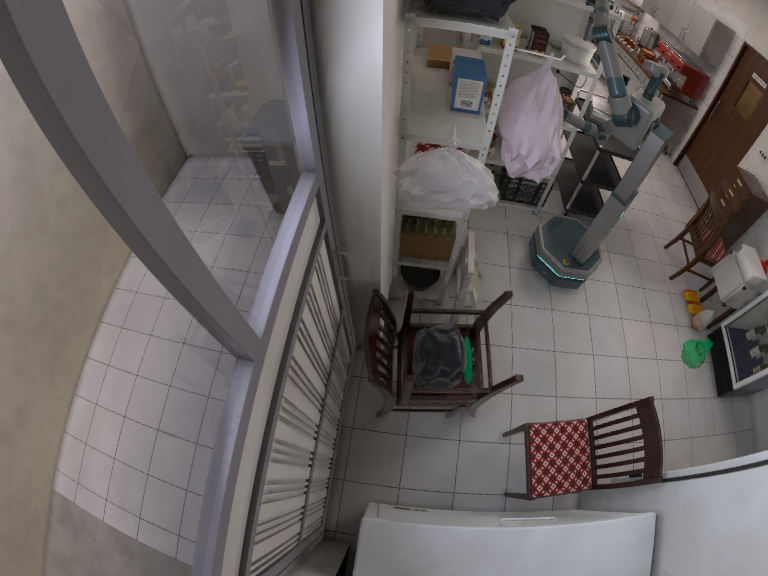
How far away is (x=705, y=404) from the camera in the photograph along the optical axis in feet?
6.688

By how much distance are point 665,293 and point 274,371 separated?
10.845 feet

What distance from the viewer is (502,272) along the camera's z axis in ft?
8.637

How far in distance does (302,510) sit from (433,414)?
111.3cm

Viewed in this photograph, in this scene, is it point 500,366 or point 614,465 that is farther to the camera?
point 500,366

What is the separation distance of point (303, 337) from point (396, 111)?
2.920 feet

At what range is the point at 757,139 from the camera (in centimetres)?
198.8

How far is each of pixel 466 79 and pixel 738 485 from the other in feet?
6.235

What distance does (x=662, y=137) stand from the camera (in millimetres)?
1372

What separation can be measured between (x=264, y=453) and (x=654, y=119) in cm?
224.3

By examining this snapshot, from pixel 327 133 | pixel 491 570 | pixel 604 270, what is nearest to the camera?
pixel 327 133

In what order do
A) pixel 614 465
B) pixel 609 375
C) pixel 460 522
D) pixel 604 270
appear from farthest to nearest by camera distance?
1. pixel 604 270
2. pixel 609 375
3. pixel 614 465
4. pixel 460 522

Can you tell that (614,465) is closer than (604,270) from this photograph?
Yes

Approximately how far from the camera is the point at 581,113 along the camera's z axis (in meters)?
1.985

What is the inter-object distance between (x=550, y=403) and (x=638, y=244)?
1.903 metres

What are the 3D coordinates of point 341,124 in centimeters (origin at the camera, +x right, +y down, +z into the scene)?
(-11.3, -43.6, 88.7)

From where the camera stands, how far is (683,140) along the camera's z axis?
3.273 metres

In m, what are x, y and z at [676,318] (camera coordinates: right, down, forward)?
(2.588, 0.270, 2.435)

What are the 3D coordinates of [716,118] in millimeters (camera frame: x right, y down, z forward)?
(3940, -2009, 2604)

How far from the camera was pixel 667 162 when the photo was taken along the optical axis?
355.1 cm

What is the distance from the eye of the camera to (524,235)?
2816mm

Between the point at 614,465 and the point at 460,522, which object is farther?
the point at 614,465

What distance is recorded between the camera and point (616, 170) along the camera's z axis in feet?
8.463
